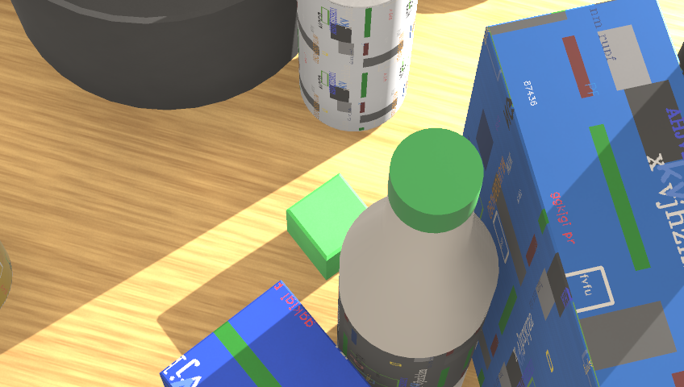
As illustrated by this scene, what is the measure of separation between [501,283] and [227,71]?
19.6 centimetres

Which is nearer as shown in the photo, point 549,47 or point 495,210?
point 549,47

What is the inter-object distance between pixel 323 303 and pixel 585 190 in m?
0.237

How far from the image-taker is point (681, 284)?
1.567 ft

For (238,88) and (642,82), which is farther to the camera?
(238,88)

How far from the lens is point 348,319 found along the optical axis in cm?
58.2

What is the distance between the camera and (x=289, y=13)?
27.54 inches

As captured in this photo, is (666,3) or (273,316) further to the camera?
(666,3)

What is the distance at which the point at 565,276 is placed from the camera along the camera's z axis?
18.82 inches

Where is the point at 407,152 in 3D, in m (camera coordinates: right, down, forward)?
(0.021, -0.013, 0.481)

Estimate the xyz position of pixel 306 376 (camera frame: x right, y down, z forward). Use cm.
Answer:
(-1.5, 7.5, 61.4)

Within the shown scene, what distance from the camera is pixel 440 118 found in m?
0.738

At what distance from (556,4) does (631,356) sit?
0.329 metres

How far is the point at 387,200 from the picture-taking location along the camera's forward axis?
1.646 ft

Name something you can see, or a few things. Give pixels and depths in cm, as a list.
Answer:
- bottle [419, 268]: 52.1 cm

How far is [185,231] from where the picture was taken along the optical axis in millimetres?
715

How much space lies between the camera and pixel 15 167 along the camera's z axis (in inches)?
28.60

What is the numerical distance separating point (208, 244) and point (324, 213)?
2.49 inches
